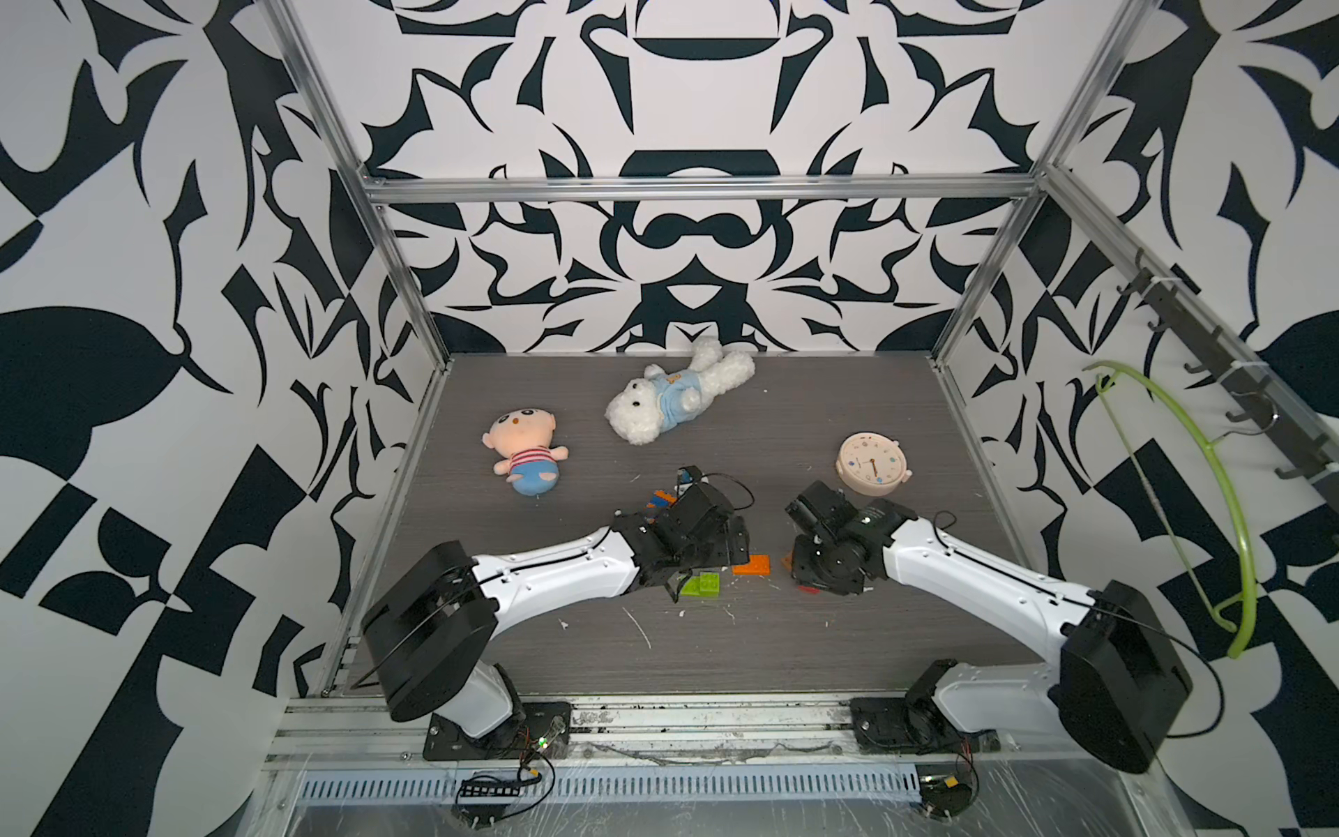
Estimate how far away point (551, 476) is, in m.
0.945
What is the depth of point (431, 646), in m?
0.431
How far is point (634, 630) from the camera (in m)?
0.849
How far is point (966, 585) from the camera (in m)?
0.511
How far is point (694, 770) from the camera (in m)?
0.724
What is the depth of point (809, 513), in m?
0.689
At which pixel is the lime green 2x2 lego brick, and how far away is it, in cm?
(708, 581), 86.8 cm
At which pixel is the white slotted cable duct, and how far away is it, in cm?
(426, 786), 71.2 cm
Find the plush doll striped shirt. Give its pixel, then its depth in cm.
(526, 434), 99.0 cm
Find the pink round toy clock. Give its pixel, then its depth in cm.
(867, 460), 102.4 cm
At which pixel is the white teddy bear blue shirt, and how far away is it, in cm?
(648, 405), 102.4 cm
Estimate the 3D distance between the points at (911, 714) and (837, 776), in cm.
14.6
